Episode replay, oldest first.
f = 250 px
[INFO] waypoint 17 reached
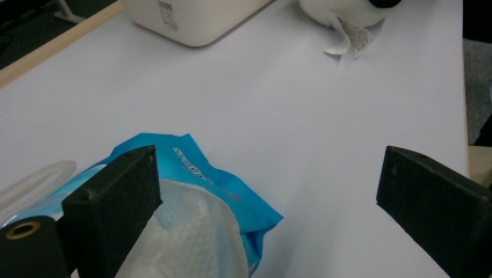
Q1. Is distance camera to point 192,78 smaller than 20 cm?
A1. Nope.

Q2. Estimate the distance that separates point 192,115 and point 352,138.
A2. 16.9 cm.

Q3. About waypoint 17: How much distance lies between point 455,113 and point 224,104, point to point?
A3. 25.0 cm.

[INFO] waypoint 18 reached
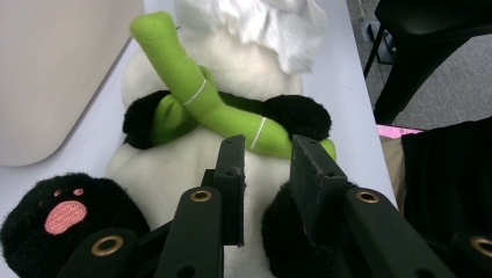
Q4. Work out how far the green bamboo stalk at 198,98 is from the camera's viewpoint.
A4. 12.7 cm.

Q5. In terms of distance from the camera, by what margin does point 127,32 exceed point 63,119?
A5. 6.8 cm.

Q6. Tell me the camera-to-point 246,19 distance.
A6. 16.1 cm.

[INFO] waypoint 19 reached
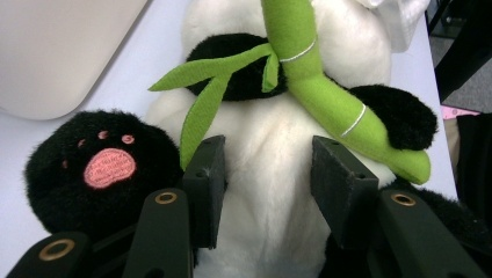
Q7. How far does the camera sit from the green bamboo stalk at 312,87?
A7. 12.0 cm.

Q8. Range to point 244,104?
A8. 13.5 cm.

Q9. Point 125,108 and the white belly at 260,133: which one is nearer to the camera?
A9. The white belly at 260,133.

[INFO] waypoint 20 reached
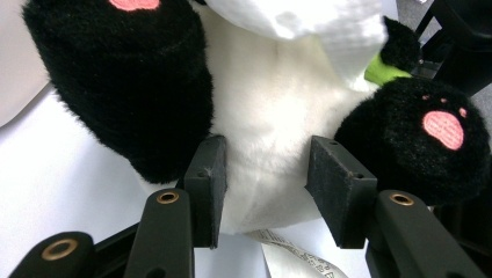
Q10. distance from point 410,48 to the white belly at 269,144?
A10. 8.6 cm.

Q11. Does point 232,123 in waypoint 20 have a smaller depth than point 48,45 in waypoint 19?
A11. Yep.

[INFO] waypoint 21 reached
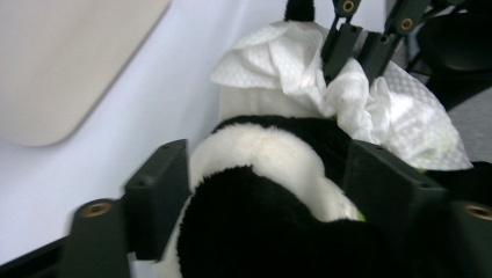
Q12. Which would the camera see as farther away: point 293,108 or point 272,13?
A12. Point 272,13.

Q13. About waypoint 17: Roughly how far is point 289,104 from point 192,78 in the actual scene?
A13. 12.6 cm.

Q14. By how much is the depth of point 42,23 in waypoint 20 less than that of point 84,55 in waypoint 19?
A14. 12.9 cm.

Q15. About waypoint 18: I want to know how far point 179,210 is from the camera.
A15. 6.4 cm.

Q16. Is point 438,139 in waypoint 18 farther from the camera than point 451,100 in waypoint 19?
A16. Nope.

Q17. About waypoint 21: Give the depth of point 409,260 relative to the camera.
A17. 7.0 cm.

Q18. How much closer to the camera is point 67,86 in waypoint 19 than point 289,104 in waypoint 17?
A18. 9.2 cm.

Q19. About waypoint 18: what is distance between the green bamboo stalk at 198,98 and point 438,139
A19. 41.0 cm.

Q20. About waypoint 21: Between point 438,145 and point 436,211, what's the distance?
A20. 7.8 cm.

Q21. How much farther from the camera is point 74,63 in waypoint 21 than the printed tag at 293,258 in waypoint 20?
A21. 9.2 cm.

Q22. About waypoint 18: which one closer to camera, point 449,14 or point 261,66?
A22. Point 261,66.

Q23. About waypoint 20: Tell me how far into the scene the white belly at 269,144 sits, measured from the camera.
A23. 10.1 cm.

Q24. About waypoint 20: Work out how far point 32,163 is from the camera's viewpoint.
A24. 16.9 cm.

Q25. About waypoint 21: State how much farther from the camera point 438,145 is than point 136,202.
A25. 6.0 cm.

